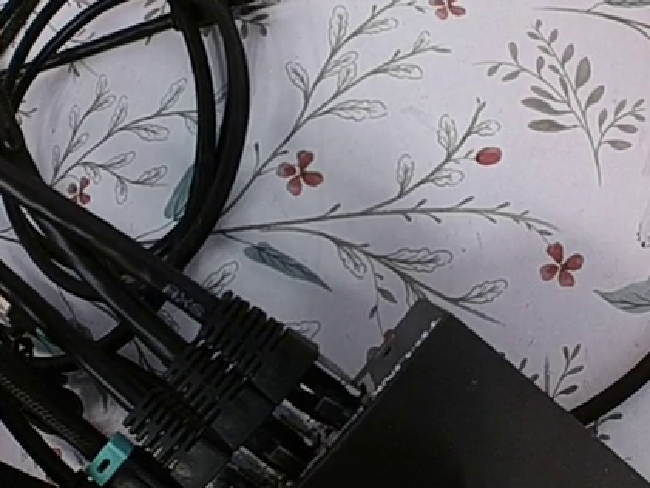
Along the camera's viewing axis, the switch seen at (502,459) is 9.3 centimetres out.
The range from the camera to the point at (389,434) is 9.2 centimetres.
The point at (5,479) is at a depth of 9.0 centimetres.
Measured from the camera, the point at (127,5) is 19.5 centimetres away.
